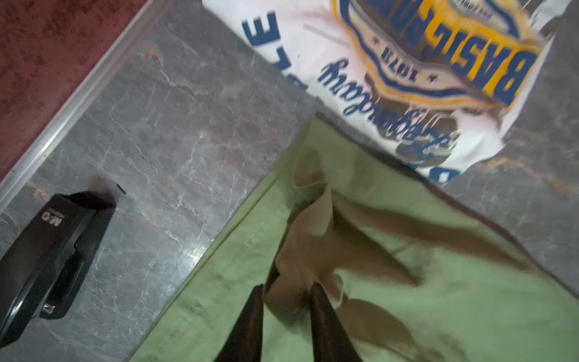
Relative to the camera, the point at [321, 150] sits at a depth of 180 mm.
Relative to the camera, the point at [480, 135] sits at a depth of 133 mm.
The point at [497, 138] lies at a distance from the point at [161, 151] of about 253 mm.
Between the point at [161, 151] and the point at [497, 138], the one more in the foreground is the point at [497, 138].
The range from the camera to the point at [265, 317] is 179 mm.
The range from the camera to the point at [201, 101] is 180 mm.
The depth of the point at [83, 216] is 151 mm.
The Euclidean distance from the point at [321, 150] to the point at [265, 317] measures 146 mm.
